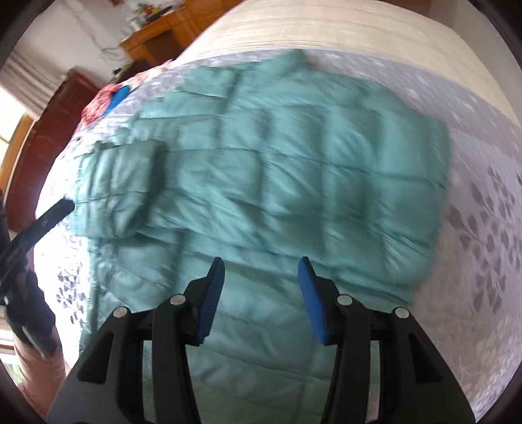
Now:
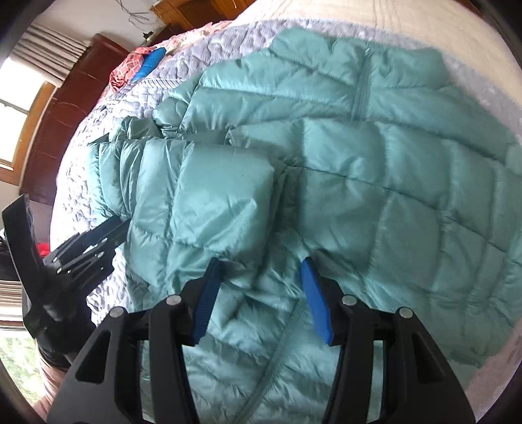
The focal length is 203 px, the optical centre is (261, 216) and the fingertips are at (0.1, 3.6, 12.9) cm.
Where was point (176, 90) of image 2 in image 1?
[126, 122]
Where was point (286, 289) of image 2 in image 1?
[168, 222]
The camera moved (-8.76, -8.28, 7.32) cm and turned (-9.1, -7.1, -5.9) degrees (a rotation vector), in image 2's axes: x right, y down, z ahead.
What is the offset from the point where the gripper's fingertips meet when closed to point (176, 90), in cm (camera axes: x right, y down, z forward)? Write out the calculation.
Match in image 1: (126, 122)
Lens distortion: too large to triangulate
Depth ~ 20.7 cm
Right of the camera ~ -11.0 cm
Down from the camera ~ -16.3 cm
Offset = (right, down, depth) - fingertips = (-11.0, -16.3, 20.7) - (0.1, 3.6, 12.9) = (-11.1, -19.9, 7.8) cm
Would closing now pinch that exact spot? no
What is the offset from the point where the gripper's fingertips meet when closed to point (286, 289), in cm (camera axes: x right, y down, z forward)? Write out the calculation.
Match in image 1: (168, 222)
Lens distortion: small
Without the rotation = (168, 222) rotated by (9.1, 7.1, 5.9) degrees = (198, 182)
Shift in y = 182 - 289 = -107 px
Pixels from centre = 182 - 216 = -34 px
Depth = (focal length * move down - pixels from centre * move ahead) / shift = (203 * (-8.28) - (-34) * 7.32) / (-107) = (-1680.84 - (-248.88)) / (-107) = -1431.96 / (-107) = 13.4 cm
Right of the camera ~ 1.7 cm
Down from the camera ~ 5.1 cm
Offset = (right, down, depth) - fingertips = (1.7, 5.1, 13.4) - (0.1, 3.6, 12.9) = (1.6, 1.5, 0.5) cm
Would closing now pinch that exact spot? maybe
